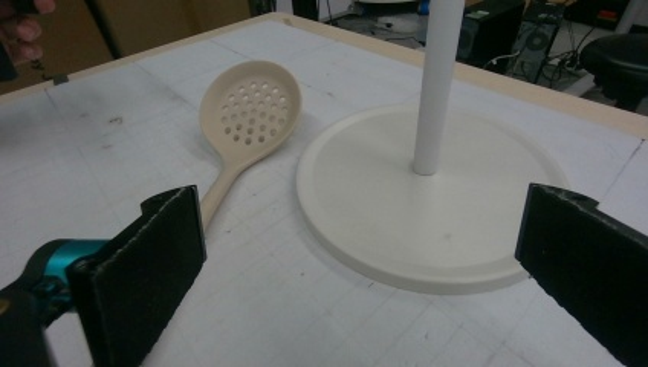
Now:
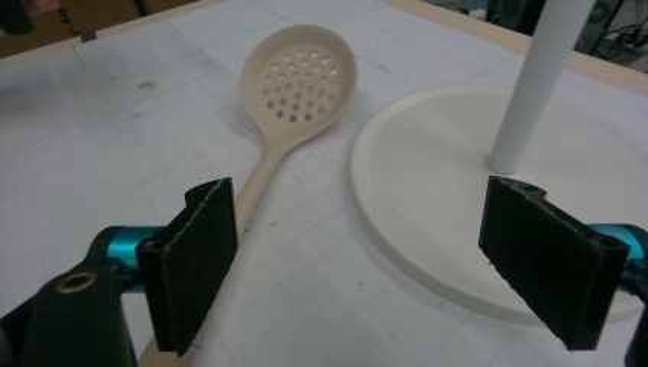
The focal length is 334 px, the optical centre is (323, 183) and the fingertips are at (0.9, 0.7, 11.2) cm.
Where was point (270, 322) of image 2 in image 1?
[223, 311]
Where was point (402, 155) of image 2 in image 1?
[341, 165]
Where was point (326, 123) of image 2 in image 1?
[276, 143]
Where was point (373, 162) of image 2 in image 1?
[316, 173]
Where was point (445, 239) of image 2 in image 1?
[375, 231]
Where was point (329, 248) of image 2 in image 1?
[277, 247]
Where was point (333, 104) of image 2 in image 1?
[283, 127]
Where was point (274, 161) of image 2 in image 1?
[230, 178]
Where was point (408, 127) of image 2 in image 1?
[348, 142]
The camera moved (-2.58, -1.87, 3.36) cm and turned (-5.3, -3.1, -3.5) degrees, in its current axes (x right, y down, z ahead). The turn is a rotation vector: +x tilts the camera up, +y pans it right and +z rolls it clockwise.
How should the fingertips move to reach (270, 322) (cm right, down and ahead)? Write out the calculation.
Same point in image 1: (223, 311)
Lens distortion: small
Without the rotation = (223, 311) rotated by (5.3, 3.1, 3.5) degrees = (239, 270)
Shift in y = 270 − 322 = -52 px
Pixels from centre = 270 − 183 = 87 px
Depth = (focal length × move down − pixels from centre × move ahead) ÷ shift = (334 × (-1.87) − 87 × 3.36) ÷ (-52) = (-624.58 − 292.32) ÷ (-52) = -916.9 ÷ (-52) = 17.6 cm
Right of the camera = (x − centre x) × depth ÷ focal length = (270 − 323) × 17.6 ÷ 334 = -2.8 cm
Down from the camera = (y − centre y) × depth ÷ focal length = (322 − 183) × 17.6 ÷ 334 = 7.3 cm
From the fingertips = (right, down, depth) − fingertips = (-2.8, 7.3, 17.6) − (0.9, 0.7, 11.2) = (-3.7, 6.6, 6.4) cm
Between the fingers? no
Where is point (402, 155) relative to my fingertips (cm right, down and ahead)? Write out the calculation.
Same point in image 1: (341, 165)
Lens distortion: small
Without the rotation = (341, 165) rotated by (5.3, 3.1, 3.5) degrees = (361, 135)
Shift in x = 361 − 402 = -41 px
Pixels from centre = 361 − 323 = 38 px
Depth = (focal length × move right − pixels from centre × move ahead) ÷ shift = (334 × (-2.58) − 38 × 3.36) ÷ (-41) = (-861.72 − 127.68) ÷ (-41) = -989.4 ÷ (-41) = 24.1 cm
Right of the camera = (x − centre x) × depth ÷ focal length = (402 − 323) × 24.1 ÷ 334 = 5.7 cm
Down from the camera = (y − centre y) × depth ÷ focal length = (155 − 183) × 24.1 ÷ 334 = -2.0 cm
From the fingertips = (right, down, depth) − fingertips = (5.7, -2.0, 24.1) − (0.9, 0.7, 11.2) = (4.8, -2.7, 12.9) cm
Between the fingers? no
